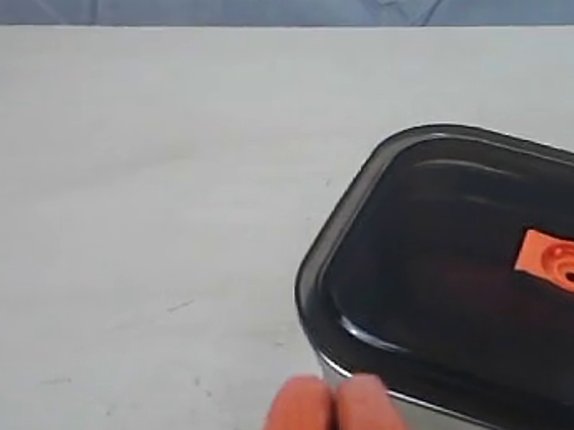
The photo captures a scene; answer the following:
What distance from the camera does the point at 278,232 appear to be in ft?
1.436

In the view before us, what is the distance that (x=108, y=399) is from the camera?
342 millimetres

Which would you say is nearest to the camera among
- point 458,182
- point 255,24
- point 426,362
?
point 426,362

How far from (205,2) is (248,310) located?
0.417 metres

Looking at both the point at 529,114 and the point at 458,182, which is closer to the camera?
the point at 458,182

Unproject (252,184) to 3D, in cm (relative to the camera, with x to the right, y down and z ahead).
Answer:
(-2.0, -1.8, 47.6)

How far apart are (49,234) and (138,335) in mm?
97

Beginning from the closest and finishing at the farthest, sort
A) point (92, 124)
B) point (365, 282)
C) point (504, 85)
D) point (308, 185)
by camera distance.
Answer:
point (365, 282) → point (308, 185) → point (92, 124) → point (504, 85)

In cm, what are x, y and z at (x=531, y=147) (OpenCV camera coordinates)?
(11.0, -3.0, 36.4)

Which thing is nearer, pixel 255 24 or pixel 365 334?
pixel 365 334

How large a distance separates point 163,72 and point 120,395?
31.1 centimetres

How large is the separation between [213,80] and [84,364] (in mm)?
283

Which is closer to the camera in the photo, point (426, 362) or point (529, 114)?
point (426, 362)

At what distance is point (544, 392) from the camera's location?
0.264 meters

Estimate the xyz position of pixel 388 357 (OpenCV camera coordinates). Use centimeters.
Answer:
(3.4, 4.8, 27.4)

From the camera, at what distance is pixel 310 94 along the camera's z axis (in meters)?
0.574

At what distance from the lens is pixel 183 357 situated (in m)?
0.361

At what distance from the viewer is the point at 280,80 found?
59.1 centimetres

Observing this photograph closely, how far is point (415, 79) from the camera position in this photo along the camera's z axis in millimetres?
597

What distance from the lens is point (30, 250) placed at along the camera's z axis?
1.391ft

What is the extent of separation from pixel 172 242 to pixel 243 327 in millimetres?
76

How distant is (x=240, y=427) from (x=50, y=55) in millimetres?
387

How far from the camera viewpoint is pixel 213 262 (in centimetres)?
41.6
